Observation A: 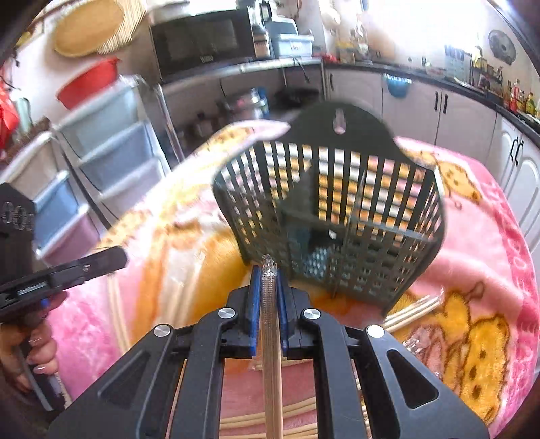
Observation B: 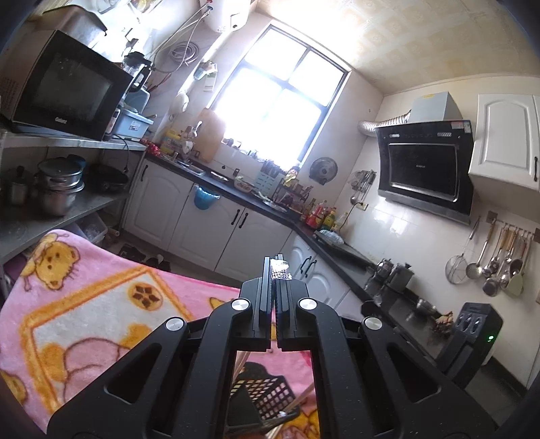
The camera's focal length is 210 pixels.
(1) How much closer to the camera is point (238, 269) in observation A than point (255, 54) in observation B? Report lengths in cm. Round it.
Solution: 159 cm.
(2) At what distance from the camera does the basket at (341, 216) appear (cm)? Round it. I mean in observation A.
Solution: Approx. 21 cm.
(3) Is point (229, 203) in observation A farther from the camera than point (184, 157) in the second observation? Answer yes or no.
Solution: No.
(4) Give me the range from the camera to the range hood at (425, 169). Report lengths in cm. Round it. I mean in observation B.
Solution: Approx. 107 cm.
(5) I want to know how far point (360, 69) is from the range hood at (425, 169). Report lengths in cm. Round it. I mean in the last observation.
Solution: Approx. 170 cm.
